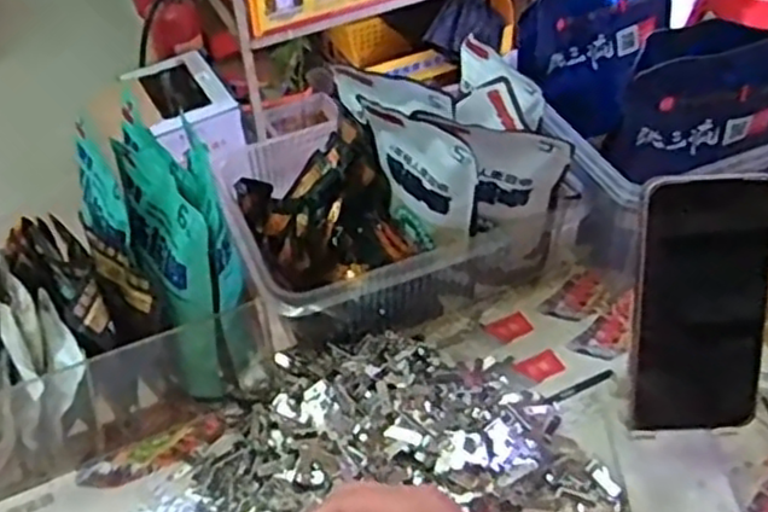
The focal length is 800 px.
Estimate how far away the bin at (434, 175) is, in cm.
60.9
